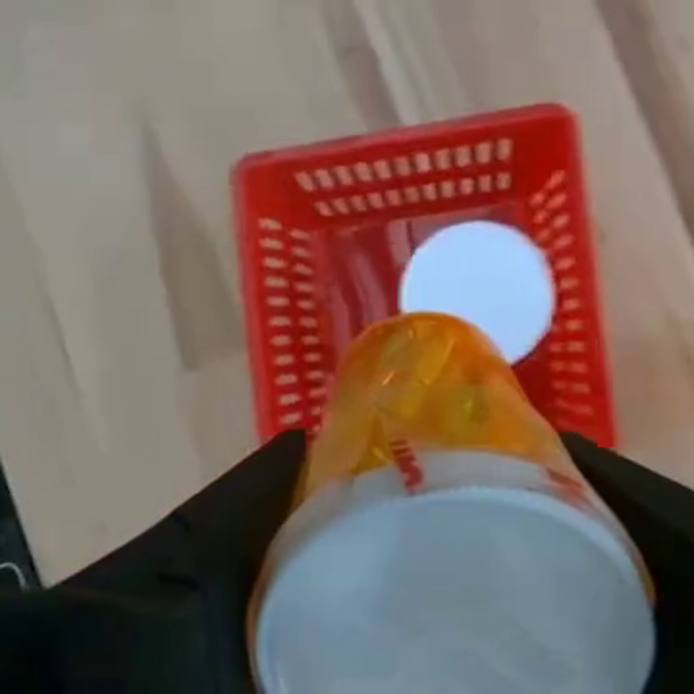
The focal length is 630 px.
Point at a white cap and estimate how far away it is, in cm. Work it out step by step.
Pixel: (475, 278)
Opposite edges: (416, 249), (552, 314)
Span in pixels = √((552 - 416)² + (314 - 249)²) = 151 px
True span ≈ 4.4 cm
Distance = focal length · true span / span in pixels = 630 · 4.4 / 151 = 18.4 cm
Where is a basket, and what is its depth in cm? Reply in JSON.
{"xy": [342, 201], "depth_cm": 22.7}
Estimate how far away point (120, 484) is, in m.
0.28
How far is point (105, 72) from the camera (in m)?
0.28
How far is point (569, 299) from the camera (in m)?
0.20
